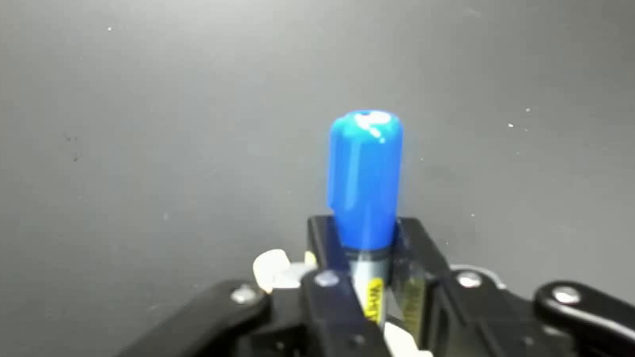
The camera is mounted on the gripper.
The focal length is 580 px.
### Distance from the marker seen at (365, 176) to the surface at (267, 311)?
54 millimeters

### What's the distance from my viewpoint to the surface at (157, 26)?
347 millimeters

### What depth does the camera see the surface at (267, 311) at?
121 millimeters

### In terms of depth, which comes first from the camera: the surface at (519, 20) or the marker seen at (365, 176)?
The marker seen at (365, 176)

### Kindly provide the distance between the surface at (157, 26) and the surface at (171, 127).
64 millimeters

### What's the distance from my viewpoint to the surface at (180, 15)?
348 millimeters

